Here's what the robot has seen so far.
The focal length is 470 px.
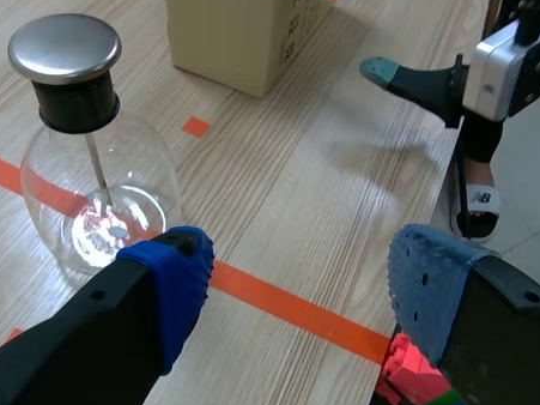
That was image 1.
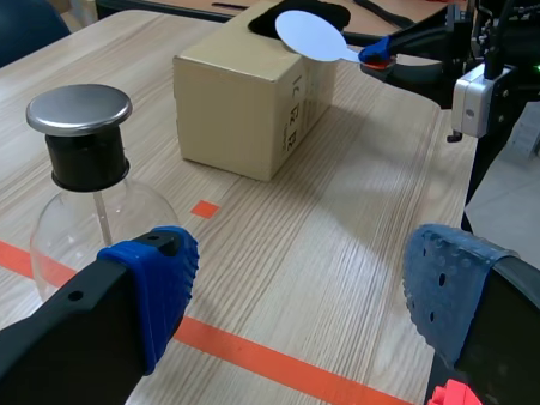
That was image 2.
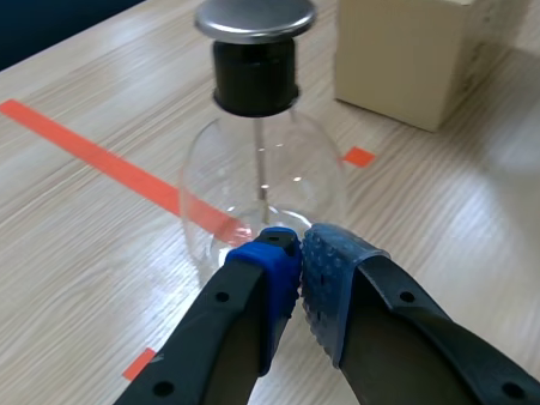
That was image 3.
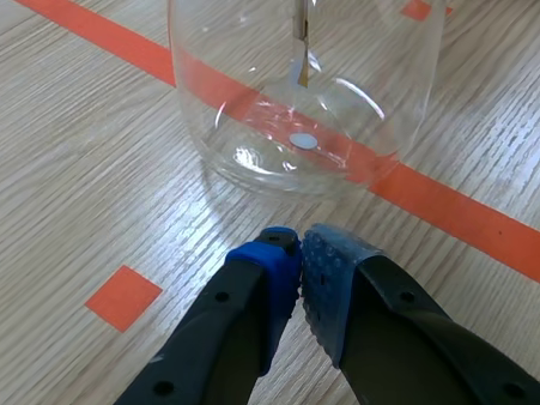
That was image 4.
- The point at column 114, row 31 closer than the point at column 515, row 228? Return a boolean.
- false
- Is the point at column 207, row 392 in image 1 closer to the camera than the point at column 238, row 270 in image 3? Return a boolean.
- false
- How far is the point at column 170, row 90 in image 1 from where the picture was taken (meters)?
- around 0.427 m
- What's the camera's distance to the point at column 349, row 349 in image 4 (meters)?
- around 0.106 m
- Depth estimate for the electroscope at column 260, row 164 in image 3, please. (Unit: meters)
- around 0.223 m
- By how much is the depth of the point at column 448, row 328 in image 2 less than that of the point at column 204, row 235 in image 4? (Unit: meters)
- 0.064 m
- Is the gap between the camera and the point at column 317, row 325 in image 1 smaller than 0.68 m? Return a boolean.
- true
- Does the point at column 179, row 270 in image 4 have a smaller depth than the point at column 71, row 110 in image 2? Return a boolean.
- true
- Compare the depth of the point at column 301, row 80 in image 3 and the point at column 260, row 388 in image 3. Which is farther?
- the point at column 301, row 80 in image 3
